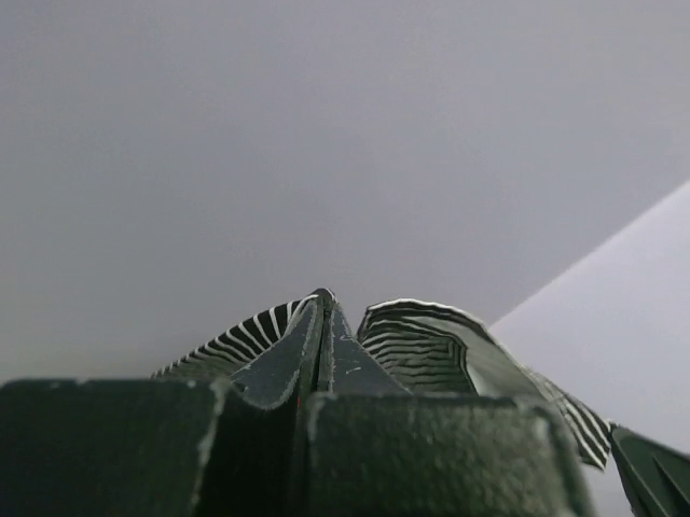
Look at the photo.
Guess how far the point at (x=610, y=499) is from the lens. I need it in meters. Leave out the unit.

0.682

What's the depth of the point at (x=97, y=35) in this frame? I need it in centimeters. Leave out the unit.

26.1

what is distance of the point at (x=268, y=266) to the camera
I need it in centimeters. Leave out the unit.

48.6

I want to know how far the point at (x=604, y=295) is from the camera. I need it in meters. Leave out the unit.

0.768

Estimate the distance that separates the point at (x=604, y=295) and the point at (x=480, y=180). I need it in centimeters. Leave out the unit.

42.0

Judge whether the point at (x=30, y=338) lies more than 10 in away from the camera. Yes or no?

yes

